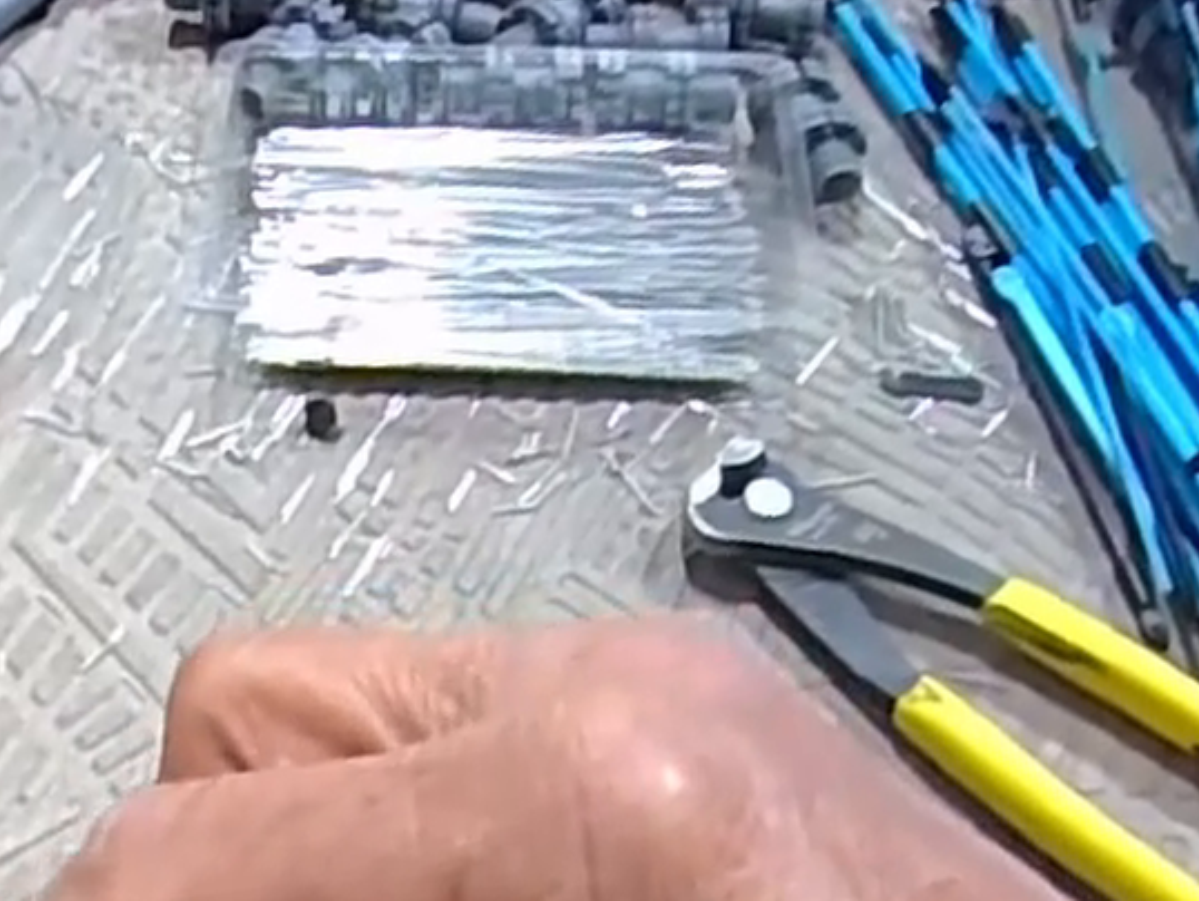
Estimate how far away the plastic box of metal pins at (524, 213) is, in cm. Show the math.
Endpoints: (236, 206), (808, 220)
True size ~ 14.6 cm
Size in pixels = sqrt((808 - 236)**2 + (220 - 206)**2) = 572 px
Focal length ~ 1710 px
Distance from the camera = focal length * true size / size in pixels = 1710 * 14.6 / 572 = 43.6 cm
